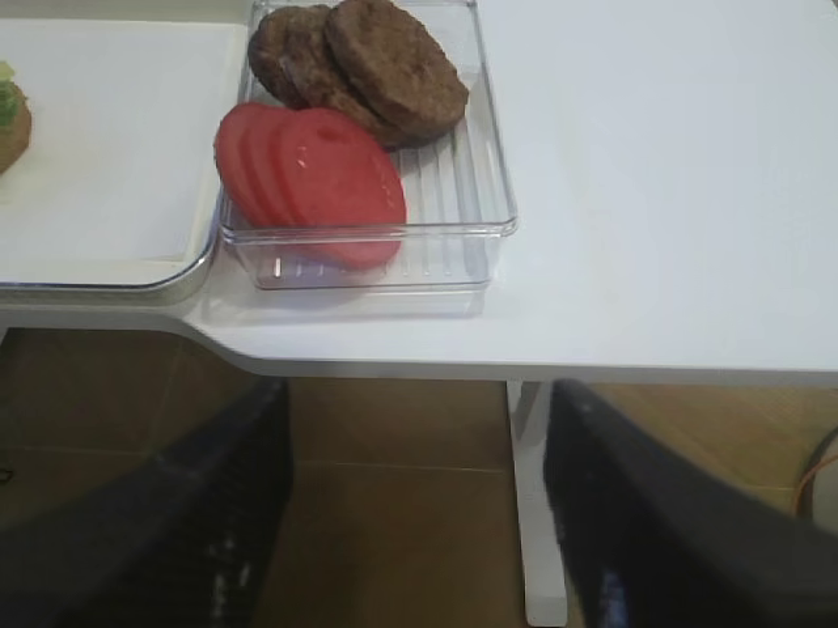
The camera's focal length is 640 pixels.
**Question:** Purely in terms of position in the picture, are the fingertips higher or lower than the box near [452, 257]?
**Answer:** In the picture, the fingertips appear lower than the box near [452, 257].

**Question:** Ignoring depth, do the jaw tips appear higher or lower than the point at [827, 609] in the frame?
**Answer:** In the frame, the jaw tips appear higher than the point at [827, 609].

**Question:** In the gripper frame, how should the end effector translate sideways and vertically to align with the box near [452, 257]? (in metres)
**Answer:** The gripper should go 0.018 m right and 0.038 m down.

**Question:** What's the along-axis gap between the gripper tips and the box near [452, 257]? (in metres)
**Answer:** Close to 0.216 m.

